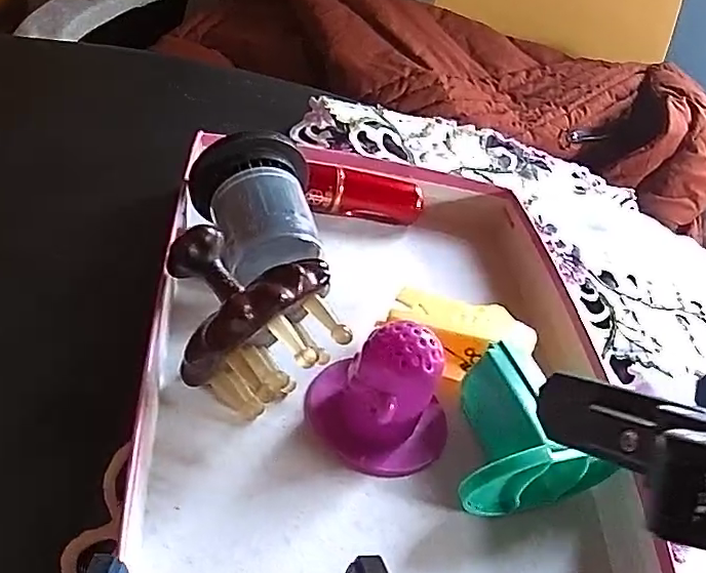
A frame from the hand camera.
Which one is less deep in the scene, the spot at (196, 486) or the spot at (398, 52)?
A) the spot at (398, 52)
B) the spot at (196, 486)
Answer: B
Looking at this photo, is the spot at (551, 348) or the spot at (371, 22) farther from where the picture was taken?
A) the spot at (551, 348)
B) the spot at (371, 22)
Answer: B
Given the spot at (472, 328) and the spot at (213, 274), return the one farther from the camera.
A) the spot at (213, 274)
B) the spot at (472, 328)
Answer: B
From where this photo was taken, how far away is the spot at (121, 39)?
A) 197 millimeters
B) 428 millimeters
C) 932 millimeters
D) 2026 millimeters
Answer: C
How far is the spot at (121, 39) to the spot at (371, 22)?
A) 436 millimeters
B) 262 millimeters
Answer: A
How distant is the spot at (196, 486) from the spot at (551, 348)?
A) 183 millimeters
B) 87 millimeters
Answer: A
